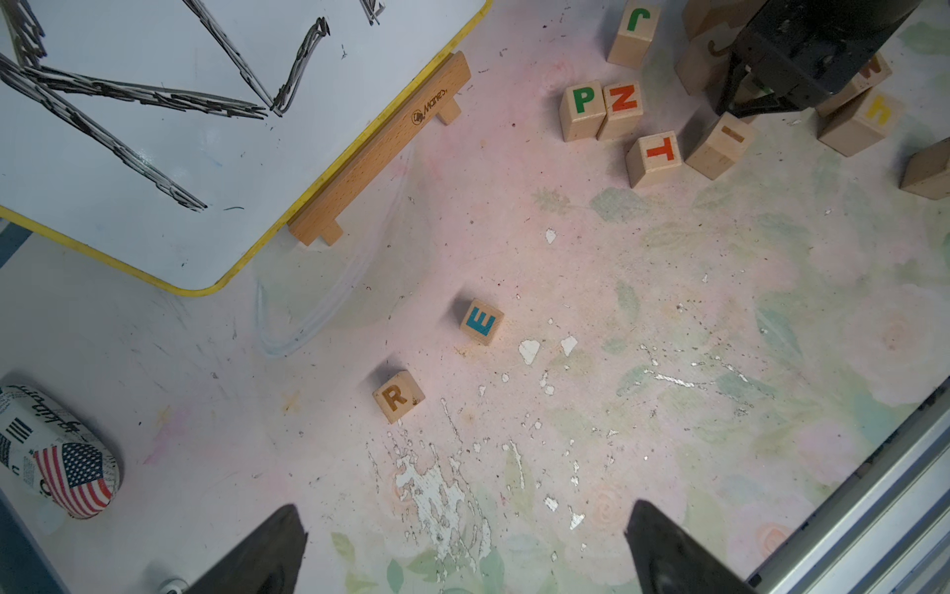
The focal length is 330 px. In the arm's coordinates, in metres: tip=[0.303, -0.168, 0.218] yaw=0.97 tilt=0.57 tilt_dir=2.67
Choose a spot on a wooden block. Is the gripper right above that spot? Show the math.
Wooden block: pixel (401, 394)
Going straight down, the gripper lands at: (484, 399)
Gap right in the picture ≈ -0.070 m
Gap up in the picture ≈ 0.008 m
Picture right, in the arm's axes = (cos(yaw), sin(yaw)) = (cos(0.97), sin(0.97)) = (0.565, 0.825)
Picture up, in the arm's axes = (-sin(yaw), cos(yaw)) = (-0.825, 0.565)
Move = gap right · picture right + gap up · picture up = -0.070 · (0.565, 0.825) + 0.008 · (-0.825, 0.565) = (-0.046, -0.053) m
Target = tip + move = (0.303, -0.168) + (-0.046, -0.053) = (0.257, -0.221) m
Distance to move = √((-0.046)² + (-0.053)²) = 0.070 m
Lined up (within 0.02 m)? 0.070 ≥ 0.02, so no
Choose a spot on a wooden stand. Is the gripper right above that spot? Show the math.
Wooden stand: pixel (430, 102)
Going straight down, the gripper lands at: (484, 399)
Gap right in the picture ≈ -0.039 m
Gap up in the picture ≈ 0.227 m
Picture right, in the arm's axes = (cos(yaw), sin(yaw)) = (cos(0.97), sin(0.97)) = (0.565, 0.825)
Picture up, in the arm's axes = (-sin(yaw), cos(yaw)) = (-0.825, 0.565)
Move = gap right · picture right + gap up · picture up = -0.039 · (0.565, 0.825) + 0.227 · (-0.825, 0.565) = (-0.209, 0.096) m
Target = tip + move = (0.303, -0.168) + (-0.209, 0.096) = (0.094, -0.072) m
Distance to move = √((-0.209)² + 0.096²) = 0.230 m
Lined up (within 0.02 m)? 0.230 ≥ 0.02, so no
